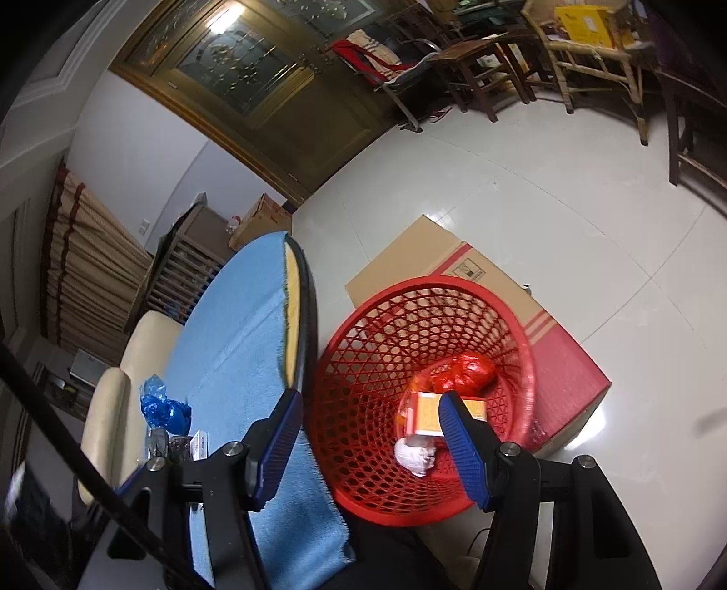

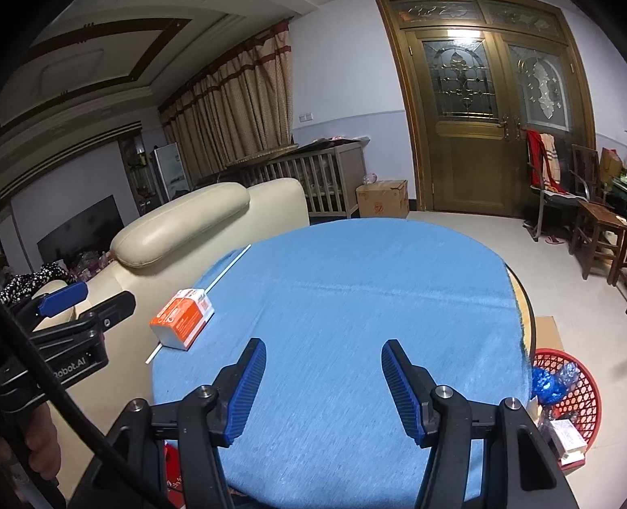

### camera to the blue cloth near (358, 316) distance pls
~16.9 inches

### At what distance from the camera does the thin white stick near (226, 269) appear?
~25.9 inches

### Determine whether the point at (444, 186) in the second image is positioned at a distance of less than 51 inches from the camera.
no

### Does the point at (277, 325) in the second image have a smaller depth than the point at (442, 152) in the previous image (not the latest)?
yes

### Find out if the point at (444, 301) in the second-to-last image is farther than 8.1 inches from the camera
yes

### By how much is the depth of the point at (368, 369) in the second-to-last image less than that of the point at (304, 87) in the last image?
84.5 inches

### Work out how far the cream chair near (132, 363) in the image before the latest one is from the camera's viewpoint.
~30.6 inches

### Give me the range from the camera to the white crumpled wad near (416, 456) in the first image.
~11.3 inches

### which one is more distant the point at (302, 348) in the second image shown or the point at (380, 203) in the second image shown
the point at (380, 203) in the second image shown

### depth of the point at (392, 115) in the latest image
~88.0 inches

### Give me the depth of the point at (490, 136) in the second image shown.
~72.1 inches

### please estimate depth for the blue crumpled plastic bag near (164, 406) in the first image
~15.4 inches

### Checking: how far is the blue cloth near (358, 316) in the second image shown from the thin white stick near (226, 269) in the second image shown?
~15.8 inches

